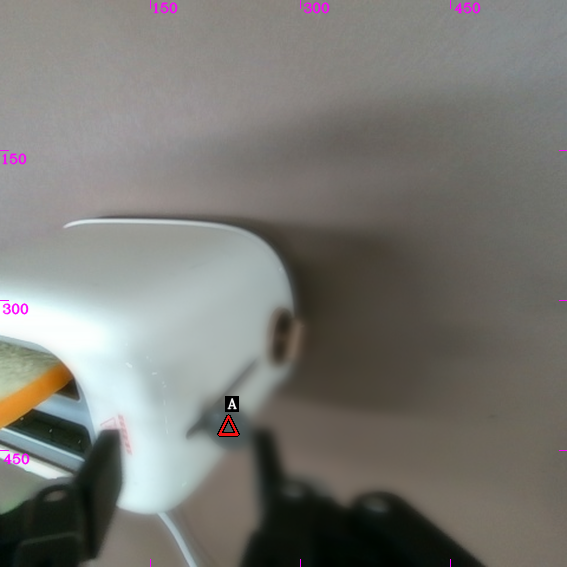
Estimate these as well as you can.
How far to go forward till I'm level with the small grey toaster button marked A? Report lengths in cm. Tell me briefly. Approx. 5.8 centimetres.
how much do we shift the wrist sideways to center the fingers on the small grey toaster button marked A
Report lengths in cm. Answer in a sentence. My estimate is 1.4 centimetres to the right.
